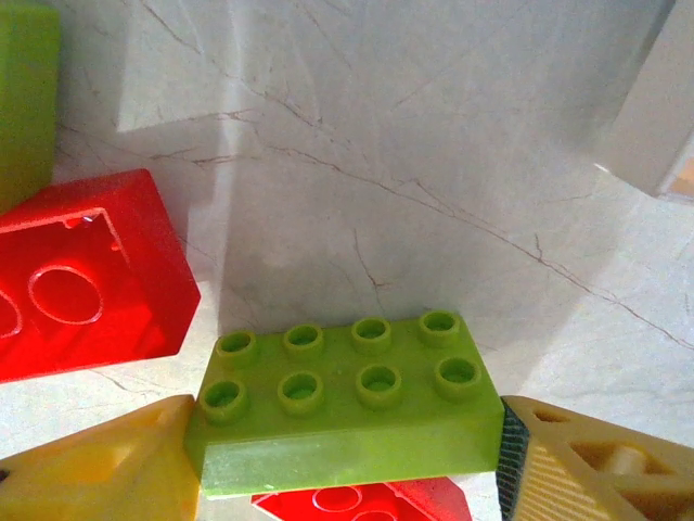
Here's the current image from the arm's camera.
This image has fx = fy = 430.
The direct distance between the long green brick located at (347, 396) and the upturned red brick located at (92, 277) works out to 5.4 centimeters.
In camera coordinates, the point at (445, 201) has a depth of 9.3 centimeters.
The camera's distance to the upturned red brick located at (92, 277) comes out to 7.7 centimeters.
Looking through the camera, the point at (50, 389) is about 11.6 centimeters away.
Of the two, the point at (461, 327) and the point at (30, 204), the one nearest the camera is the point at (30, 204).
